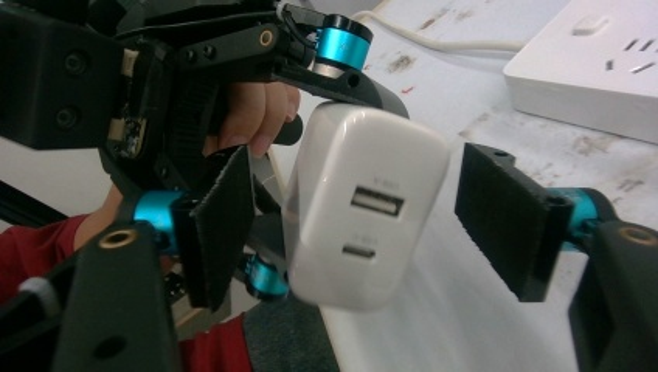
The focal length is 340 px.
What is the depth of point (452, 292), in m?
0.17
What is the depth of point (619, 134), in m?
0.17
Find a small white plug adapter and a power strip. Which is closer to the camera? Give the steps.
Small white plug adapter: at (371, 165), depth ≈ 8.0 cm
Power strip: at (581, 75), depth ≈ 16.9 cm
Depths: 8.0 < 16.9
Closer to the camera: small white plug adapter
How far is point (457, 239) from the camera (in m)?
0.19
